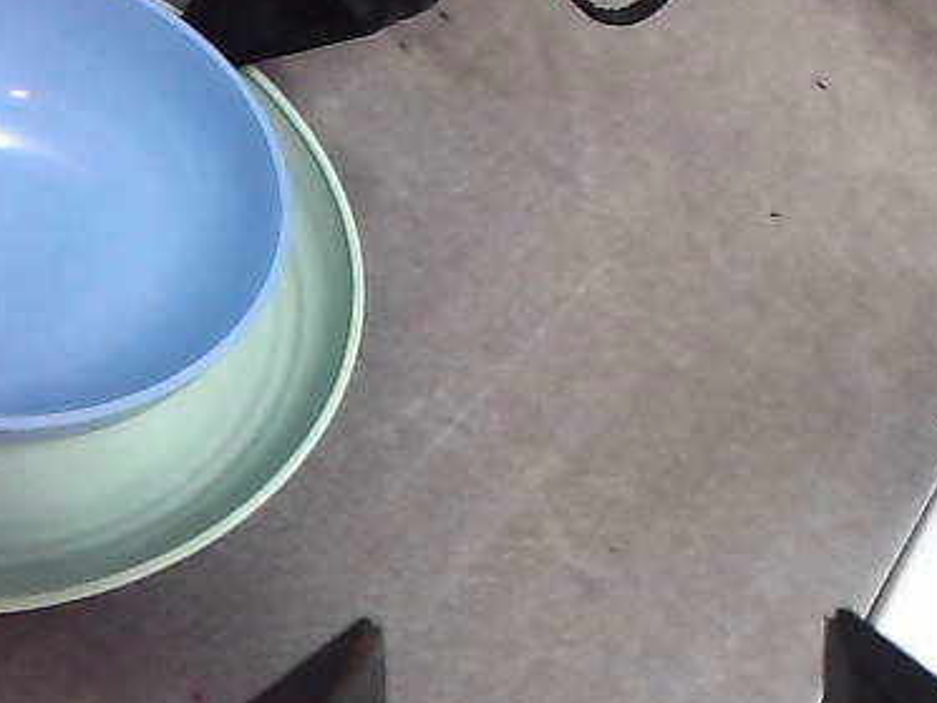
If this photo were rotated a quarter turn clockwise, which part would the bowl near x=11, y=185 end up in, top or bottom?
=> top
If the picture stays fixed, which way must the frame move to put the plate near x=159, y=500 in the centre, left or right?
=> left
If this photo were printed on thin paper and viewed from the back against a light, which side would the plate near x=159, y=500 be on, left or right?
=> right
